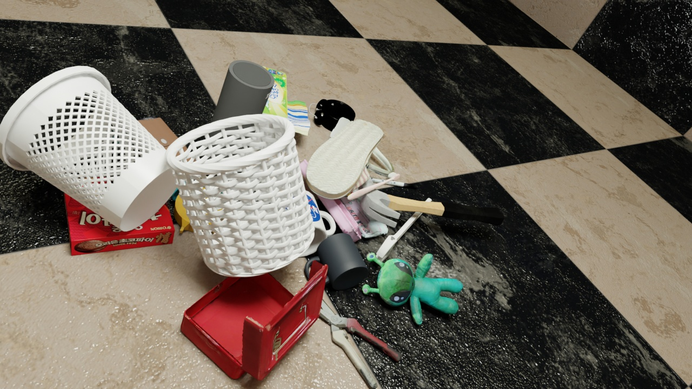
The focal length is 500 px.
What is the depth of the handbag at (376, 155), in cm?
116.1
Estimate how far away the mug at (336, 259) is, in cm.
90.0
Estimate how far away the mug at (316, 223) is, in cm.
92.5
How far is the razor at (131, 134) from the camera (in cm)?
97.4
